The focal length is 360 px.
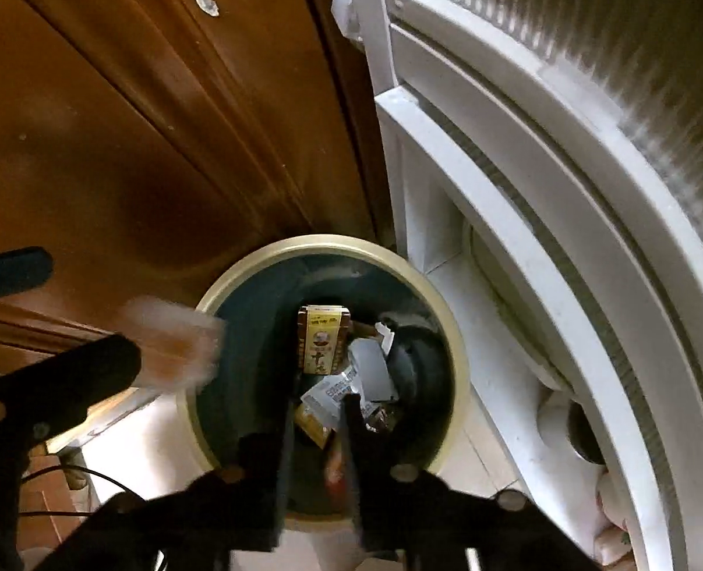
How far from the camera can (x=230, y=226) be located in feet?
0.86

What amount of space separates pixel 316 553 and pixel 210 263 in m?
0.44

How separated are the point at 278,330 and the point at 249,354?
0.141ft

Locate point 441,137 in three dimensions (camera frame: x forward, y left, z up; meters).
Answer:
(0.123, -0.035, 0.056)

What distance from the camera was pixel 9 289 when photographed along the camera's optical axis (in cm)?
9.6

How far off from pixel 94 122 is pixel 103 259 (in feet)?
0.37

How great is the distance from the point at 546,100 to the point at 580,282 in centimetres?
5.8

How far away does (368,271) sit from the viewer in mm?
319

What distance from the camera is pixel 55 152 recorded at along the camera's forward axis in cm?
12.2

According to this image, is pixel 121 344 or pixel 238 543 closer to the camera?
pixel 238 543

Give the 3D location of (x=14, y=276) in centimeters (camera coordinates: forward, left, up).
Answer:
(9.7, 13.7, 0.7)

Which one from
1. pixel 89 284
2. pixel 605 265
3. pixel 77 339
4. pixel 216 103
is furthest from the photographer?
pixel 77 339

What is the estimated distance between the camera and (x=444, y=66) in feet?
0.32

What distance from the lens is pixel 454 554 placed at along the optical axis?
0.05m

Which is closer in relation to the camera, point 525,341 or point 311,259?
point 525,341

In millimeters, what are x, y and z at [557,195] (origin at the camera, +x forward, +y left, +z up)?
(86, -58, 26)

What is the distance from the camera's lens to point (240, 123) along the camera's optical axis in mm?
185

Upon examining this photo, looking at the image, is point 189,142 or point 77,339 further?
point 77,339

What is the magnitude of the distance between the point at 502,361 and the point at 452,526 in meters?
0.34

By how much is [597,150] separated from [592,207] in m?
0.02

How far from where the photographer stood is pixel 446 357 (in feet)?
0.93

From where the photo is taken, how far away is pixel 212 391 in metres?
0.31

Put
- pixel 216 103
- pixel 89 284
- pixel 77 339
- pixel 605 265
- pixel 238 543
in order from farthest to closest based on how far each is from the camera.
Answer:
pixel 77 339 > pixel 89 284 > pixel 216 103 > pixel 605 265 > pixel 238 543
